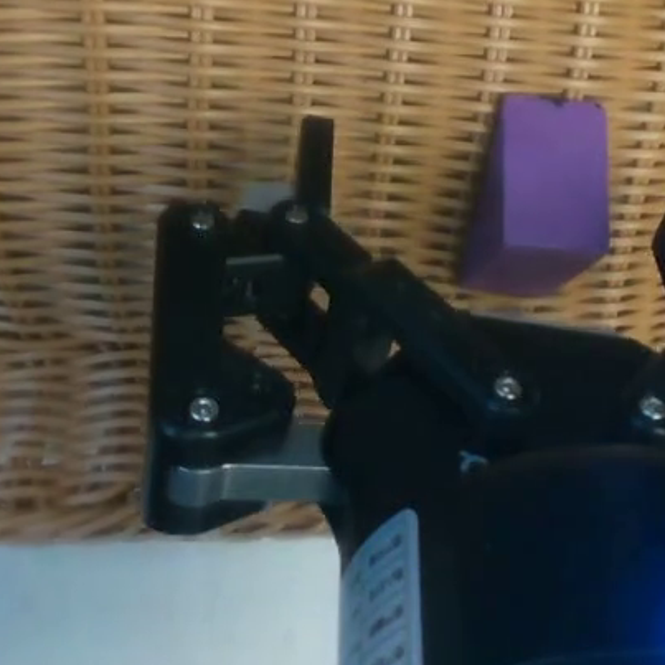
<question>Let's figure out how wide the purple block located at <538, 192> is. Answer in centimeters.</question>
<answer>3.7 centimeters.</answer>
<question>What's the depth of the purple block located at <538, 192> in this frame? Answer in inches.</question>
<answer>10.6 inches.</answer>
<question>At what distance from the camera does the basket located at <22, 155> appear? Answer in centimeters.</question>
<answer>26.8 centimeters.</answer>
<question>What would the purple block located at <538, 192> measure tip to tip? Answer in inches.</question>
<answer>2.3 inches.</answer>
